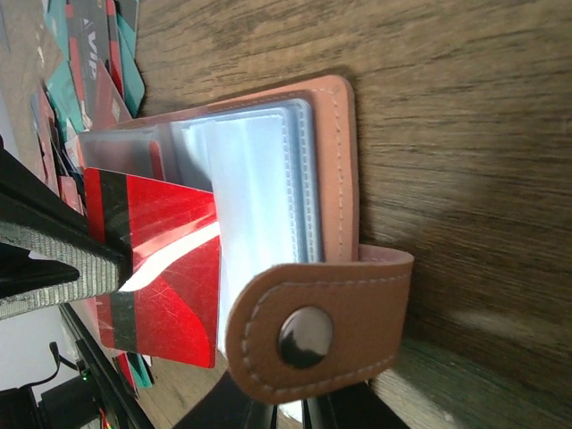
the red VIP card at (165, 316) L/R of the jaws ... left
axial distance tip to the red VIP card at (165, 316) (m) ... 0.042
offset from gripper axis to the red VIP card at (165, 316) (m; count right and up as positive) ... [-0.052, -0.030]
